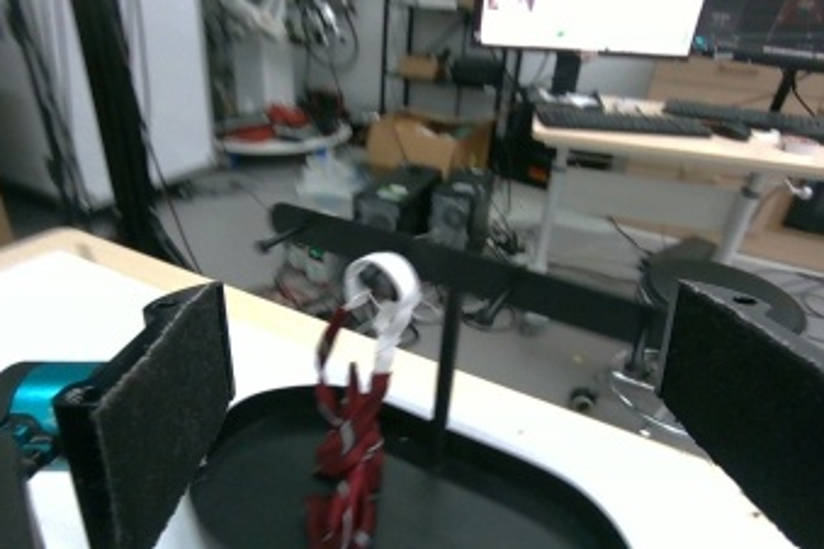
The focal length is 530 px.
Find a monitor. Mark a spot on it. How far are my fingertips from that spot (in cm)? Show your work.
Where the fingertips would meet: at (430, 319), depth ~ 11.2 cm
Monitor: at (640, 27), depth ~ 144.7 cm
Forward = object depth - fingertip depth = 144.7 - 11.2 = 133.5 cm
Right of the fingertips ~ 68.6 cm
Down from the fingertips ~ -72.5 cm
Total distance = sqrt(forward**2 + right**2 + down**2) = sqrt(133.5**2 + 68.6**2 + (-72.5)**2) = 166.7 cm
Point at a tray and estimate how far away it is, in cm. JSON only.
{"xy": [484, 518], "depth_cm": 36.1}
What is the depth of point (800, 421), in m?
0.067
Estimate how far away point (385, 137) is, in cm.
270.7
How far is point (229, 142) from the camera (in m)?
2.870
